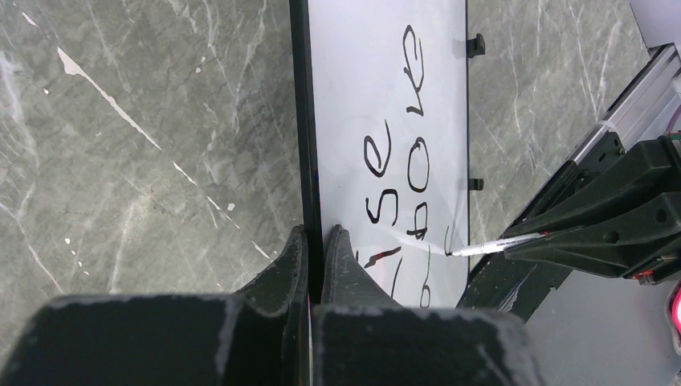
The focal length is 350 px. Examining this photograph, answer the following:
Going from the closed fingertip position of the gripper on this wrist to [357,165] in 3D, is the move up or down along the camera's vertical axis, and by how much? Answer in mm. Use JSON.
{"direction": "up", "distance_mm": 30}

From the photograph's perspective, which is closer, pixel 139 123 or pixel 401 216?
pixel 401 216

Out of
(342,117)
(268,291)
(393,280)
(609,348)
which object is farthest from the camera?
(609,348)

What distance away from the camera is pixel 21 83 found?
0.254 meters

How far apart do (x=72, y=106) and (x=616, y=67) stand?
659 millimetres

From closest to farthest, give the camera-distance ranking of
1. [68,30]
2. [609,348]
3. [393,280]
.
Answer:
[393,280] → [68,30] → [609,348]

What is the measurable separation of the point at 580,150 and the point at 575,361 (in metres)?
0.315

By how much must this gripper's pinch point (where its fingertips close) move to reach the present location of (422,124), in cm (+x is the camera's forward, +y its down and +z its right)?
(8.2, -6.5, 6.2)

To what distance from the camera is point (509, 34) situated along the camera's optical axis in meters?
0.417

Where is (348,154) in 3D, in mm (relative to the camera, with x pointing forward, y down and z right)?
(143, -17, 4)

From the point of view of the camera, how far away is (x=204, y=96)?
30.0 centimetres

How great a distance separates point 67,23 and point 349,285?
31.3 cm

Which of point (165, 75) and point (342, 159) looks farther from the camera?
point (165, 75)

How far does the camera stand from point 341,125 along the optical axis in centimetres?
13.9

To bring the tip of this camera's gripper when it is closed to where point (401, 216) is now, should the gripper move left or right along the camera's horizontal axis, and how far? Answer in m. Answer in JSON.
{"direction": "right", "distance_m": 0.041}

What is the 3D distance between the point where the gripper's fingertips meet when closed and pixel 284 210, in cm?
19.3

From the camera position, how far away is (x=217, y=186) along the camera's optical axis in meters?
0.311

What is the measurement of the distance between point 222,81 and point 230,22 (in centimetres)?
5.2

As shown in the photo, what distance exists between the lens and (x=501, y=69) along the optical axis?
0.417m

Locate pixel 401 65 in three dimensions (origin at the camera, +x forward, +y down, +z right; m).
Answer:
(0.195, -0.073, 0.035)

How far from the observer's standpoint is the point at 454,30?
309mm

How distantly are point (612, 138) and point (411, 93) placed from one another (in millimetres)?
448

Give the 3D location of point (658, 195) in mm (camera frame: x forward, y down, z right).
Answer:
(210, 0, 195)

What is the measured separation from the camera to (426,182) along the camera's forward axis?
9.49 inches

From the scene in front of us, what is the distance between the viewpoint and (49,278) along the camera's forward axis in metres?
0.272

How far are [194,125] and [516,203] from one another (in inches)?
15.40
